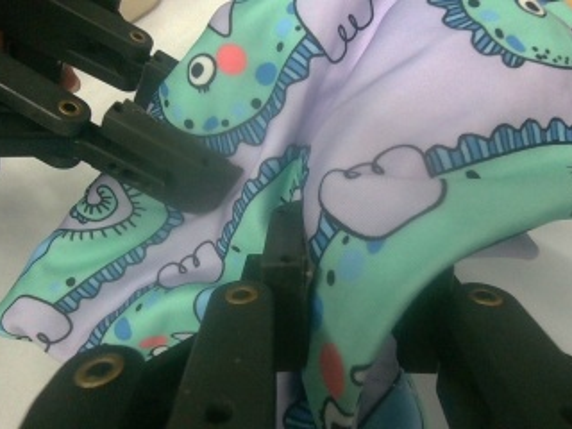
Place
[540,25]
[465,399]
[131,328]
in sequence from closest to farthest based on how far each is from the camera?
[465,399]
[540,25]
[131,328]

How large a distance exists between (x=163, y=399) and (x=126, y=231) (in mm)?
50

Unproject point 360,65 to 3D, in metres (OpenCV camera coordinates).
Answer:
(0.017, -0.034, 0.089)

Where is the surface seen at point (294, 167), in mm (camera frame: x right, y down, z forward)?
(2, -11, 91)

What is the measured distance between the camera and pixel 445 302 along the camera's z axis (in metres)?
0.071

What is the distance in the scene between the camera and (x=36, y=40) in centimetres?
12.9

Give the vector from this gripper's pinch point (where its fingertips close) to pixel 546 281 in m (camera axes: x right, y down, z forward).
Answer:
(0.102, 0.023, 0.056)

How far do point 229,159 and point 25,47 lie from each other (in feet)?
0.301

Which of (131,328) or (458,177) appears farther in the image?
(131,328)

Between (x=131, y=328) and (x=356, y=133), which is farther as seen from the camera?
(x=131, y=328)

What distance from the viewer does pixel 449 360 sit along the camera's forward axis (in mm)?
66

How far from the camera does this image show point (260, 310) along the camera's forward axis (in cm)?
6.5

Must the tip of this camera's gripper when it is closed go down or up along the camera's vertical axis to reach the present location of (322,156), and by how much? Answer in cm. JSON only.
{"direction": "up", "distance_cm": 1.9}

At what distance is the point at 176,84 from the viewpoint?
10.4 cm

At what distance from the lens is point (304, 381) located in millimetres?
78

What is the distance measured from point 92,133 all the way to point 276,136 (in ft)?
0.144

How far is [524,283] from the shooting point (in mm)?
169

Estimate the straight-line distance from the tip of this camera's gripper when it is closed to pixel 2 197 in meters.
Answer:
0.267

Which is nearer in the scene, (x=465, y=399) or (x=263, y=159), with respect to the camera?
(x=465, y=399)

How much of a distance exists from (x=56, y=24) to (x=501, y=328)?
0.486 ft

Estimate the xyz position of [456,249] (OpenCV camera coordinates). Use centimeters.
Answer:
(2.9, 0.6, 6.6)

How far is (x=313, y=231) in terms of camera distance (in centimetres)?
7.6

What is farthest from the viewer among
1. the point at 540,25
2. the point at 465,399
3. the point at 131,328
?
the point at 131,328

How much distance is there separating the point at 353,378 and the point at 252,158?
0.055 metres

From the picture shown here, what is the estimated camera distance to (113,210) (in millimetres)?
101

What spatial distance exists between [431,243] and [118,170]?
0.072 meters

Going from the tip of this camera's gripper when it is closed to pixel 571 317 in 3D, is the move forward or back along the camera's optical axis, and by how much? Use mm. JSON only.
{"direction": "forward", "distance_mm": 46}
